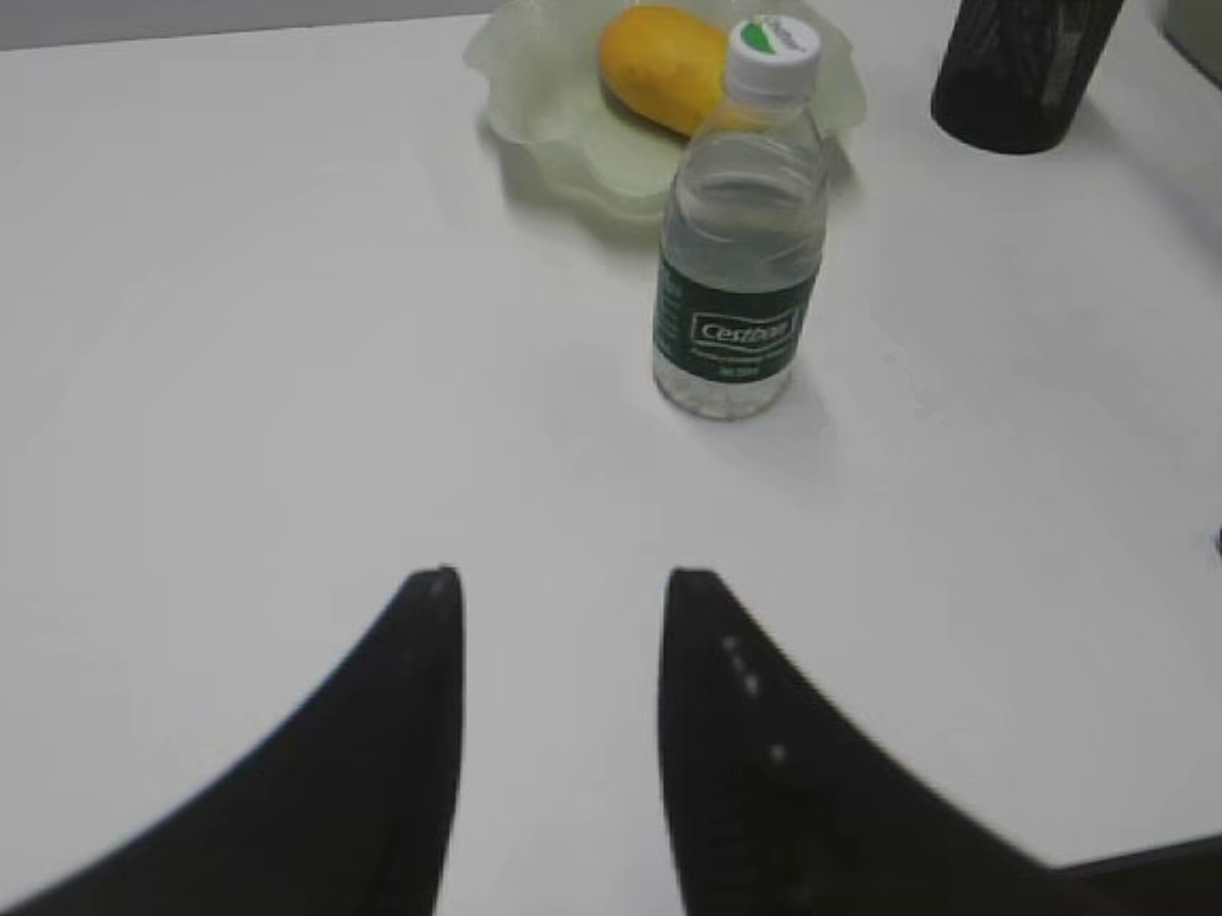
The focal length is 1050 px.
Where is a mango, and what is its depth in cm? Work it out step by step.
Location: (660, 69)
Endpoints: (637, 116), (688, 13)
Span in pixels = √((688 − 637)² + (116 − 13)²) = 115 px
Physical span ≈ 6.1 cm
Distance from the camera = focal length × physical span ÷ span in pixels = 1050 × 6.1 ÷ 115 = 55.7 cm
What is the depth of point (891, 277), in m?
0.518
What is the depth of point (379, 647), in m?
0.097
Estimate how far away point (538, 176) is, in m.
0.570
